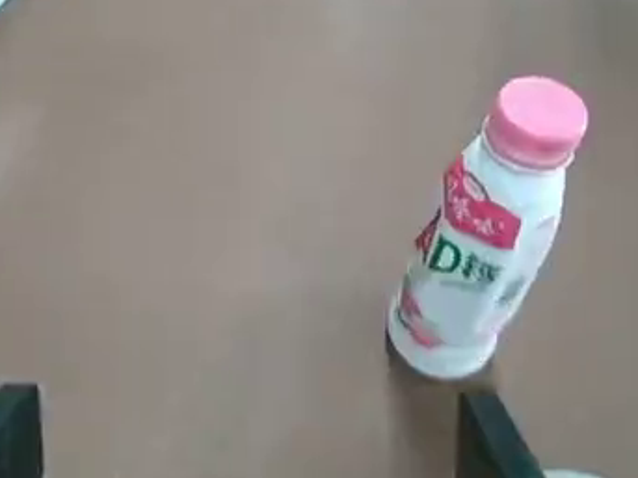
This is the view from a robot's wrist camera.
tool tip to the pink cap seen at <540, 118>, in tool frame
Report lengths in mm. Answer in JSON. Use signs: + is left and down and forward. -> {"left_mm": -111, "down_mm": -51, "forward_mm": 158}
